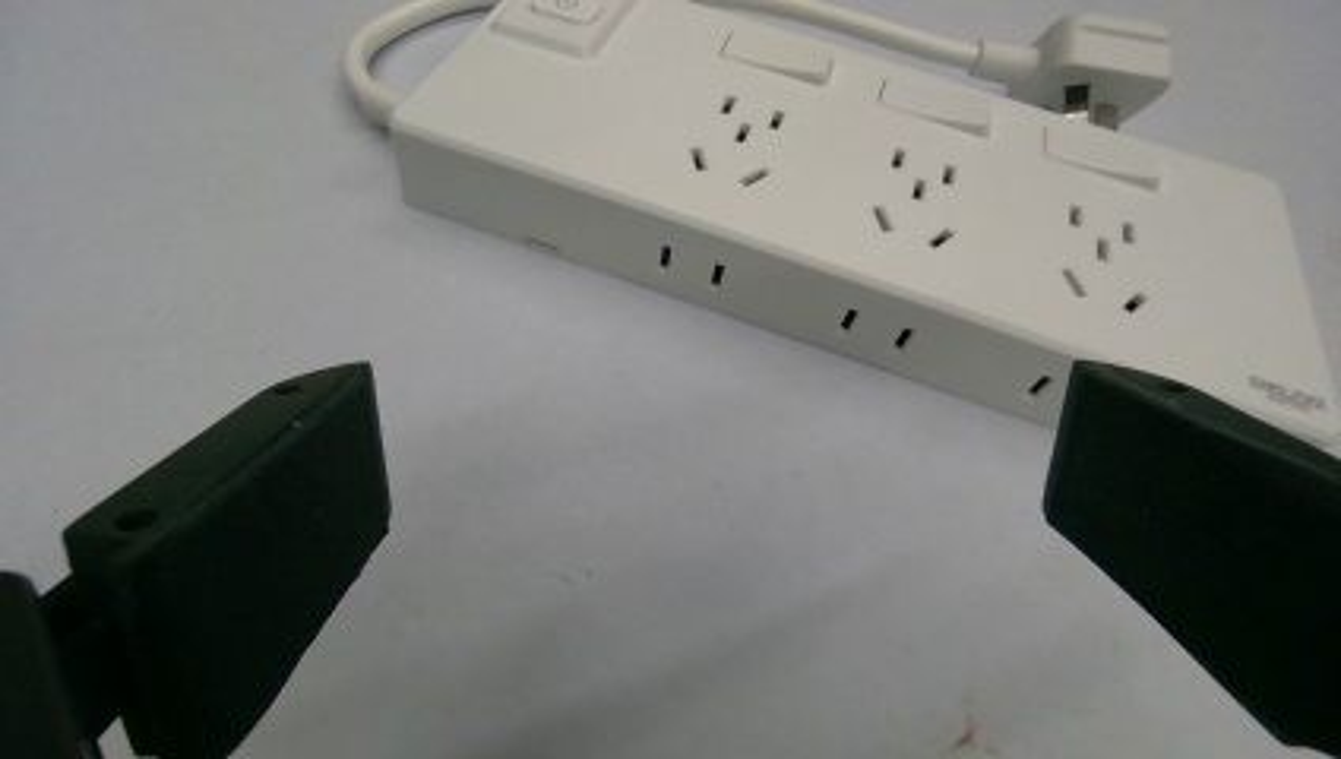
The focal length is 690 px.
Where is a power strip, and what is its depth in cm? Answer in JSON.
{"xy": [883, 191], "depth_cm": 16.0}
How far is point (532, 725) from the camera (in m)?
0.113
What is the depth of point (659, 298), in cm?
16.6
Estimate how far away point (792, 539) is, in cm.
13.6
